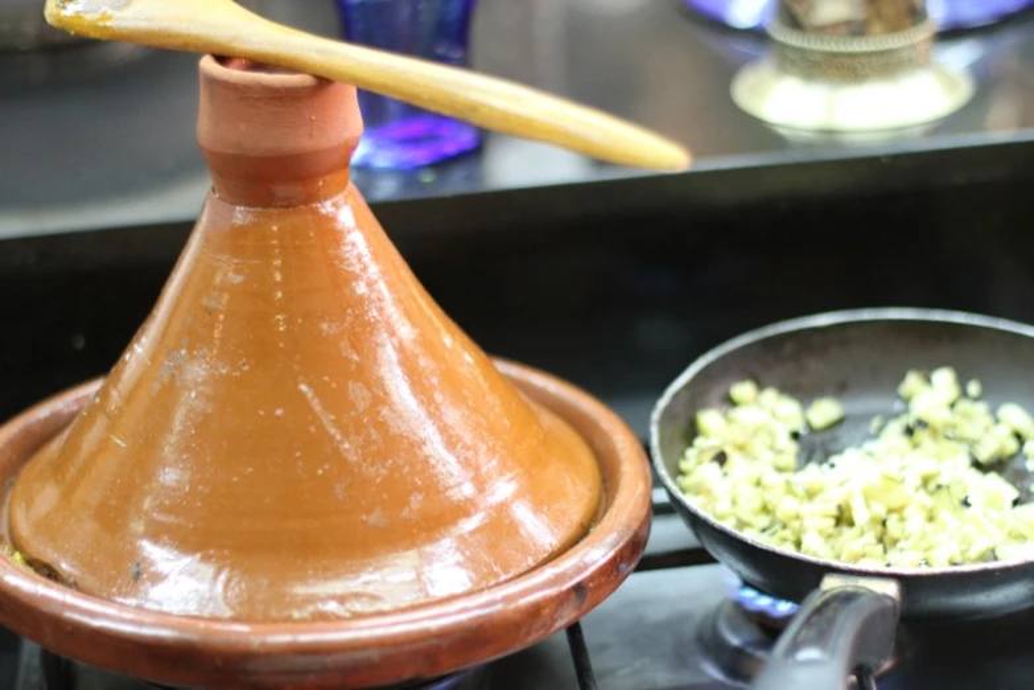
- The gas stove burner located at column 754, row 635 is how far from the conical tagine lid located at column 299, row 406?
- approximately 11.6 inches
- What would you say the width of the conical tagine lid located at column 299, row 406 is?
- approximately 8.7 inches
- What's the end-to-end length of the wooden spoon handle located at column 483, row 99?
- approximately 6.7 inches
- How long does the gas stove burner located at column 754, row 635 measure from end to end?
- approximately 3.9 inches
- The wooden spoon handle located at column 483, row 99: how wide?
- approximately 0.7 inches
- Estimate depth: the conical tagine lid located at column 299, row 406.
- approximately 30.6 inches
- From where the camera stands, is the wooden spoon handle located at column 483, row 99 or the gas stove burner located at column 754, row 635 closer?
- the wooden spoon handle
